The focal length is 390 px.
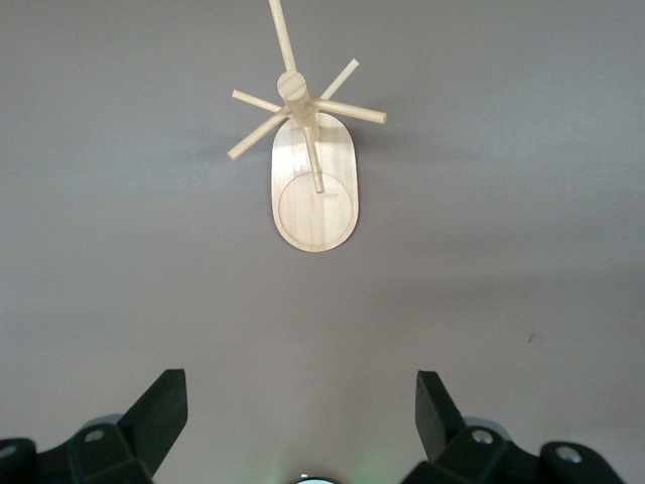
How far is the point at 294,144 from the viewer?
61.3 cm

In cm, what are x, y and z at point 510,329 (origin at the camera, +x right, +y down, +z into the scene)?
(31.2, 14.0, 65.6)

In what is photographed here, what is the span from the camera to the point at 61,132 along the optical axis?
0.625m

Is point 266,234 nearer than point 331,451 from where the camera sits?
Yes

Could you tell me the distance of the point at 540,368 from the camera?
66.5 cm

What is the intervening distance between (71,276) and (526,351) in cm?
78.6

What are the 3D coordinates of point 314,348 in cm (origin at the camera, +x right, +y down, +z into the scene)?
(-1.8, 17.4, 66.9)

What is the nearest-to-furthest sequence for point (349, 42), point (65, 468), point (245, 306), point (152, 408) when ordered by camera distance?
point (65, 468) → point (152, 408) → point (349, 42) → point (245, 306)

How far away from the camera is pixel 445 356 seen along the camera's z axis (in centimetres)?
66.6

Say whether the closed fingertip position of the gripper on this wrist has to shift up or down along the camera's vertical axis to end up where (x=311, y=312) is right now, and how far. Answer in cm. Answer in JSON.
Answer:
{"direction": "down", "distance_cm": 4.8}

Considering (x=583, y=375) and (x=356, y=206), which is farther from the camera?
(x=583, y=375)

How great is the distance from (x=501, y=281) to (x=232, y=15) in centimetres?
60.2

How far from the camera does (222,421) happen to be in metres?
0.691

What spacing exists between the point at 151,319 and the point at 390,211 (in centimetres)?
44.4

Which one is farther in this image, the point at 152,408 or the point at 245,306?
the point at 245,306

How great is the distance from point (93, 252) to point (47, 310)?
134mm

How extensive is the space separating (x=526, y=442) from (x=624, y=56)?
650 millimetres

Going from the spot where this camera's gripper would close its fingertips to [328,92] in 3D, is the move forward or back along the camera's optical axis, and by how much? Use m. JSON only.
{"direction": "forward", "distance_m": 0.298}

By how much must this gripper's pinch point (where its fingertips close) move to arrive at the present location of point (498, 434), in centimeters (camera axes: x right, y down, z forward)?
(5.8, -1.0, -5.7)

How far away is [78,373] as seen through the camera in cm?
68.4

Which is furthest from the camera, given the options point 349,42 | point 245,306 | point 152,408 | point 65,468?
point 245,306

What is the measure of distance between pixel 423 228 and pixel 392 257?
0.227ft

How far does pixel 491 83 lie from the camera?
1.977 feet

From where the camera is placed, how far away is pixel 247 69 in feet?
1.990

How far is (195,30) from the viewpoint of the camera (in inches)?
23.61

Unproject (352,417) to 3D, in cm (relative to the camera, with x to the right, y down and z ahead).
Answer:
(4.7, 30.2, 68.5)

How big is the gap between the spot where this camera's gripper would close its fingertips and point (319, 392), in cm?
55.0
